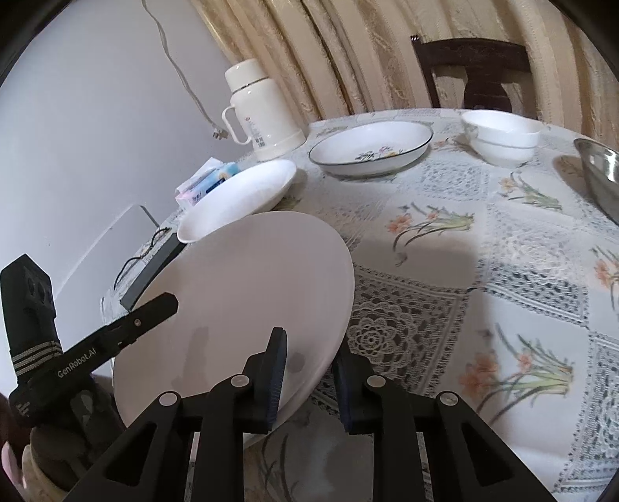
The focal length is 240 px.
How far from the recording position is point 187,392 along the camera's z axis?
142mm

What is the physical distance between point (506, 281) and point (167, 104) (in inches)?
47.50

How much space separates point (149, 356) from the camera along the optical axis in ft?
0.527

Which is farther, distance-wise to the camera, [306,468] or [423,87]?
[423,87]

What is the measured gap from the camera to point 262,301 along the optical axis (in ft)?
0.579

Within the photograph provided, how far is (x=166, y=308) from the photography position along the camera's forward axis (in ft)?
0.520

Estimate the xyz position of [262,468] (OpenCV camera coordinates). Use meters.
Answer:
(-0.028, 0.125, 0.096)

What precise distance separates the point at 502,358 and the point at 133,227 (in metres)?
1.107

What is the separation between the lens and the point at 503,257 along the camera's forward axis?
0.138 metres

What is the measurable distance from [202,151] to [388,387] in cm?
115.6

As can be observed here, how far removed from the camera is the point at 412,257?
174 mm

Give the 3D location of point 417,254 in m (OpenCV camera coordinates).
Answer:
(0.083, 0.002, 0.174)

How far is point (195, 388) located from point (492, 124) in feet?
1.490

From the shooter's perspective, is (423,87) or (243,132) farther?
(243,132)

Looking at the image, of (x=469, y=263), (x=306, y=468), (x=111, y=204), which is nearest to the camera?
(x=306, y=468)

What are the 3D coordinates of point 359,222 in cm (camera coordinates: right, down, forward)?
(4.8, -2.7, 22.8)

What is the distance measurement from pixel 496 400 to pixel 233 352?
0.565 ft

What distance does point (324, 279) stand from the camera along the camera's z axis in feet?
0.477

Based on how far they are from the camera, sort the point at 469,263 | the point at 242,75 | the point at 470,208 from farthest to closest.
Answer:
the point at 242,75 > the point at 470,208 > the point at 469,263

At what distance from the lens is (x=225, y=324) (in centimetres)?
17.8

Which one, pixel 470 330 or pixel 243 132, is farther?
pixel 243 132

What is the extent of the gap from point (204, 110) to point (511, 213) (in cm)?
118.8

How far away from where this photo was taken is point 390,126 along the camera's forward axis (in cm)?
34.5
